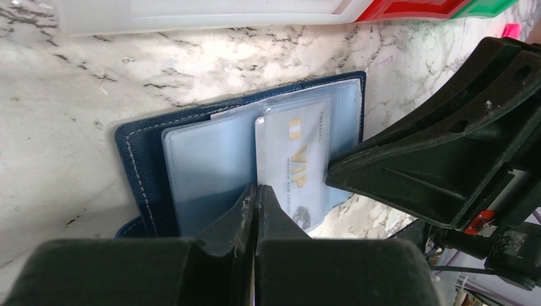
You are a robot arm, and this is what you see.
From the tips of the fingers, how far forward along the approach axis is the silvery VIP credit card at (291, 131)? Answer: About 3.1 cm.
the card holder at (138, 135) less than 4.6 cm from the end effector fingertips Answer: No.
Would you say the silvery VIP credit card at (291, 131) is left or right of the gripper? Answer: Right.
